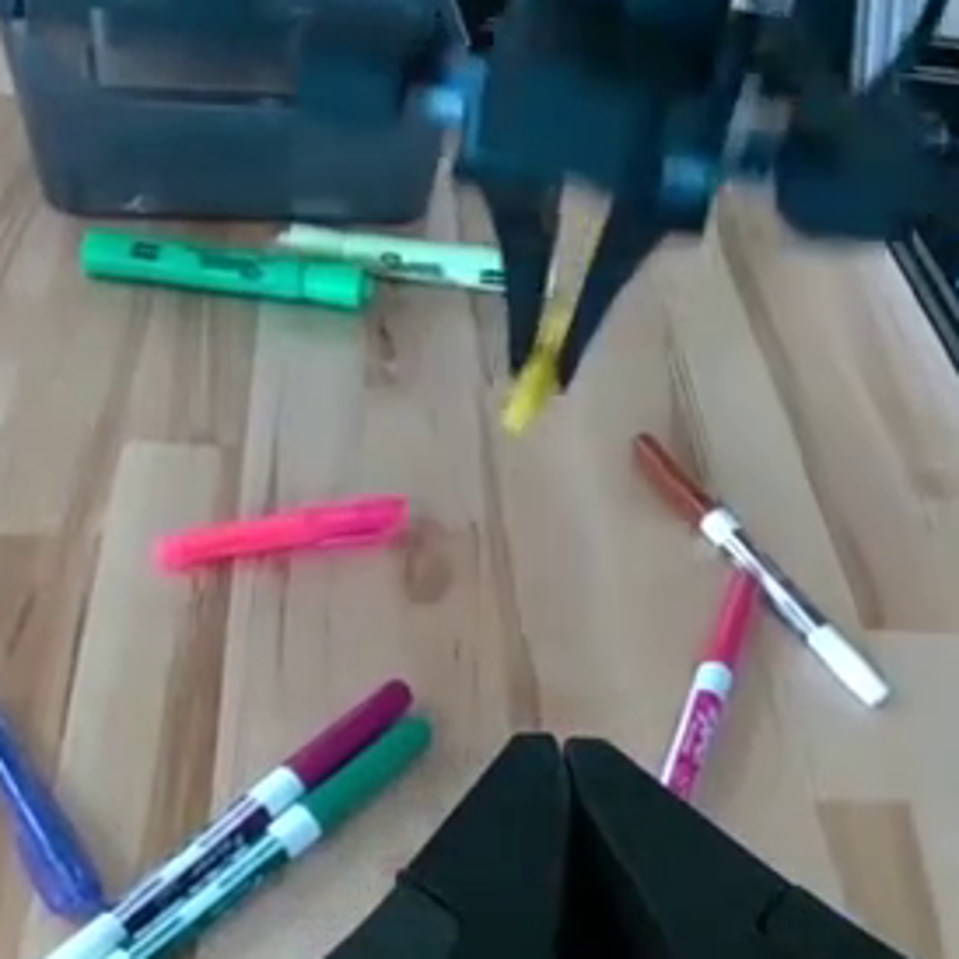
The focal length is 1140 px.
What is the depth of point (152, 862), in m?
0.306
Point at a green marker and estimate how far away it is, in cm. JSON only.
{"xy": [120, 257], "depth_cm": 46.9}
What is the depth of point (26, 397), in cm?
42.2
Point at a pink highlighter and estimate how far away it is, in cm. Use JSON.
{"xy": [351, 523], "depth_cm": 39.2}
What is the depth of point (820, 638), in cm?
38.6
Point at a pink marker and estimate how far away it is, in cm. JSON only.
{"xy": [712, 680], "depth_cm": 36.2}
